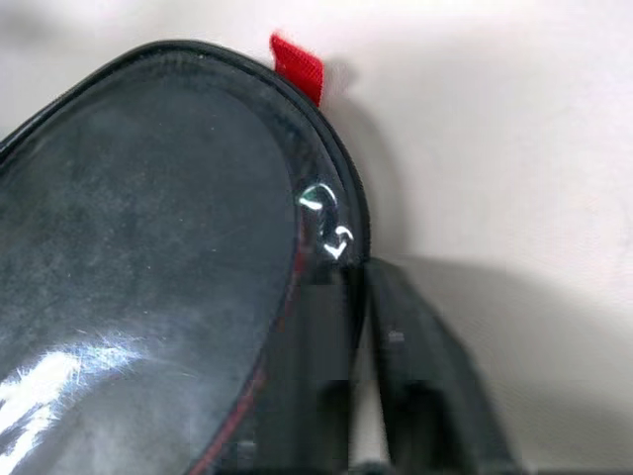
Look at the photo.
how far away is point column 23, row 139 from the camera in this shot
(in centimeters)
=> Point column 23, row 139 sits 18.2 centimeters from the camera.
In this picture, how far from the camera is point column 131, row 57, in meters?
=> Point column 131, row 57 sits 0.166 meters from the camera.
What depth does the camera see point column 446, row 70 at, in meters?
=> In camera coordinates, point column 446, row 70 has a depth of 0.130 meters.
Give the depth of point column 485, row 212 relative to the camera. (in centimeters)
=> The depth of point column 485, row 212 is 11.2 centimeters.
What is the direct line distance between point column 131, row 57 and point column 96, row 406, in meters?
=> Point column 131, row 57 and point column 96, row 406 are 0.137 meters apart.
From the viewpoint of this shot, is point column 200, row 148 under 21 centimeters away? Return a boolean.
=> true
